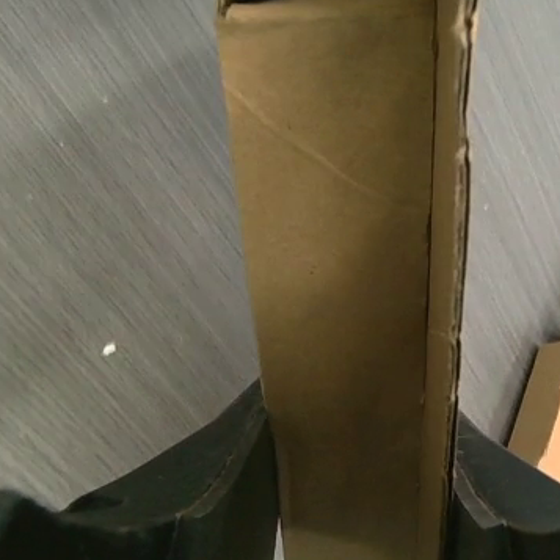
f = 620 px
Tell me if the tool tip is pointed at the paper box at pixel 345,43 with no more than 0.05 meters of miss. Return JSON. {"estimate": false}
